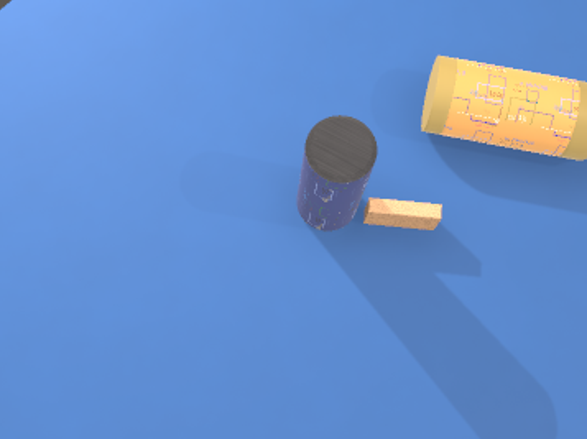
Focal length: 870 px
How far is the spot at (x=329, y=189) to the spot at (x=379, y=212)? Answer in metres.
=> 0.09m
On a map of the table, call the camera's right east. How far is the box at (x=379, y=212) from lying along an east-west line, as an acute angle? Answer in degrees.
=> 5 degrees
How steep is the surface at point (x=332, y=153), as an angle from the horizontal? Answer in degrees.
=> 0 degrees
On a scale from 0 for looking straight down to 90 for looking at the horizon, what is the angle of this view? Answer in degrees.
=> 17 degrees
